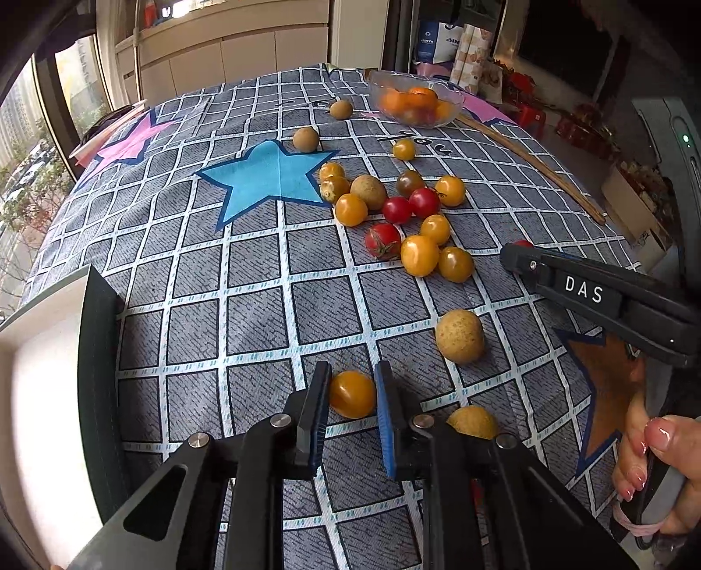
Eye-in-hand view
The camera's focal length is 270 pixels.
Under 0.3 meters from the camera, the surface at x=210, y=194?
Yep
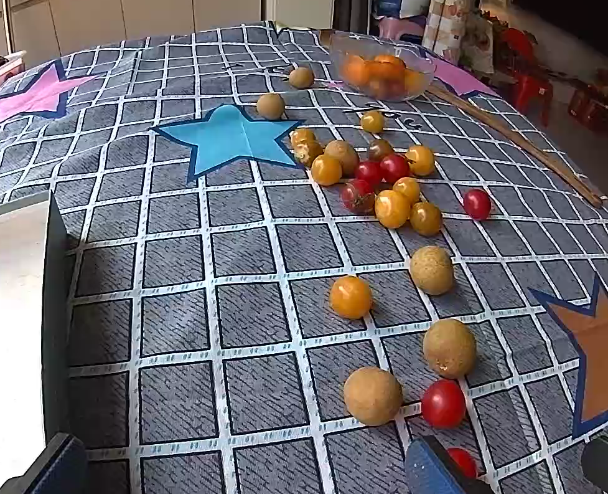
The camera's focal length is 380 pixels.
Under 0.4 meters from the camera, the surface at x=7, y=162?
Yep
